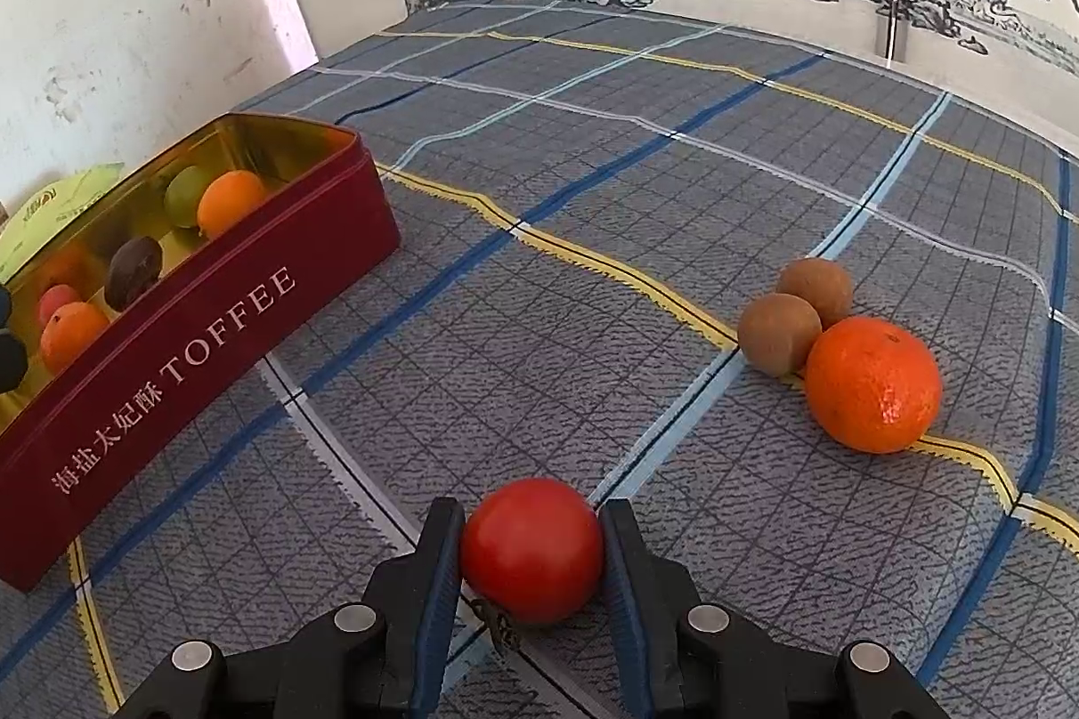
Estimate depth: the small red fruit at pixel (532, 545). A rough figure will do.
=> Around 10 centimetres.
Looking at the small red fruit at pixel (532, 545), how wide is it? A rough figure will do.
=> Around 3 centimetres.
What is the distance between the camera and the larger orange fruit at pixel (873, 381)? A rough figure will do.
=> Around 11 centimetres.
Estimate the real-world distance between the larger orange fruit at pixel (873, 381) and the small red fruit at pixel (532, 545). A rough figure will do.
=> Around 9 centimetres.
